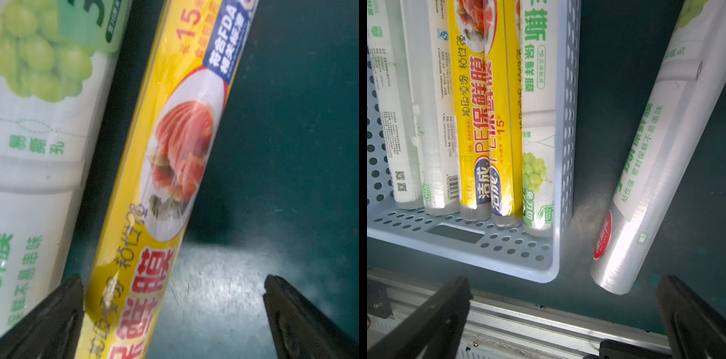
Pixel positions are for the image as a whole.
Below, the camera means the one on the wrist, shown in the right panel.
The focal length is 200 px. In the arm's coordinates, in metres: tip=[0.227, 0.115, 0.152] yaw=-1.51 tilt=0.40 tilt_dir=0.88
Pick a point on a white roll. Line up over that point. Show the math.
White roll: pixel (671, 140)
Going straight down, the gripper lands at: (598, 198)
Error right in the picture ≈ 0.057 m
Error up in the picture ≈ 0.065 m
Picture right, in the arm's axes = (cos(yaw), sin(yaw)) = (cos(-1.51), sin(-1.51)) = (0.061, -0.998)
Picture up, in the arm's axes = (-sin(yaw), cos(yaw)) = (0.998, 0.061)
Move = error right * picture right + error up * picture up = 0.057 * (0.061, -0.998) + 0.065 * (0.998, 0.061) = (0.068, -0.053) m
Target = tip + move = (0.227, 0.115) + (0.068, -0.053) = (0.295, 0.062) m
Length of the move = sqrt(0.068^2 + (-0.053)^2) = 0.086 m
Lined up before moving (within 0.02 m)? 0.086 >= 0.02, so no
